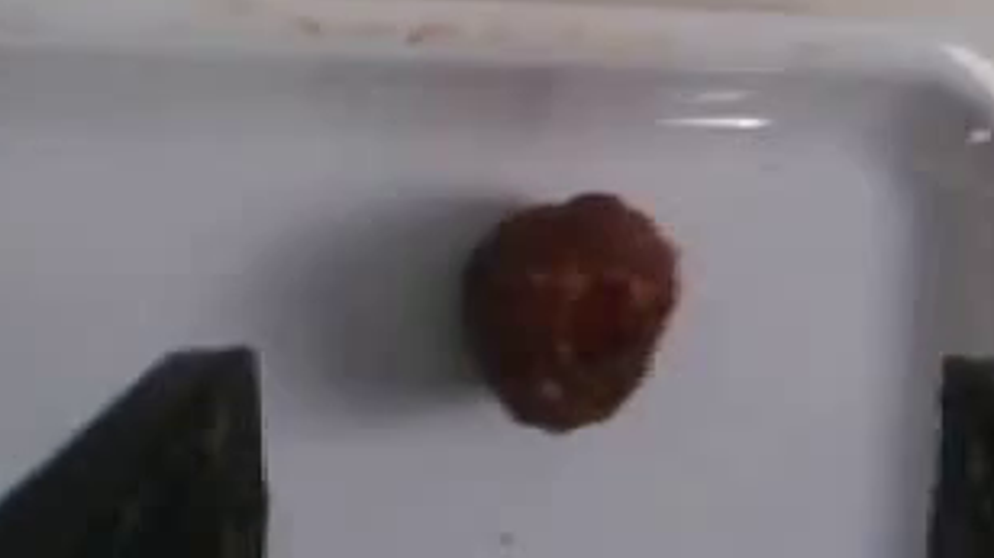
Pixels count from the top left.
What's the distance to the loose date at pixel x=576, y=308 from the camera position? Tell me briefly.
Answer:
0.172 m or so.
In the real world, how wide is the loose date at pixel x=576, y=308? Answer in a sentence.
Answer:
I'd estimate 0.023 m.
